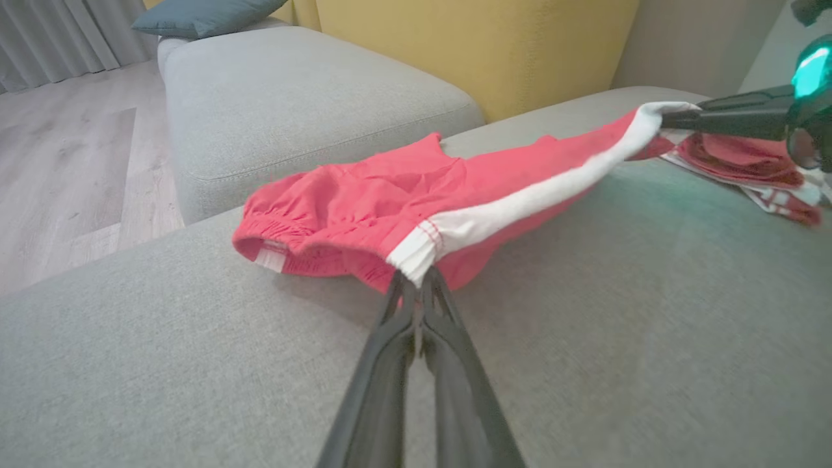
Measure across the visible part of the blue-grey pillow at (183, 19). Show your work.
Real size ~ 51.1 cm
Opposite edges: (136, 19), (260, 19)
Size in pixels = 260 - 136 = 124 px
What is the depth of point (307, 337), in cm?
19.6
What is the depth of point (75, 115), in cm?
167.3
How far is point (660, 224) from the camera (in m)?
0.256
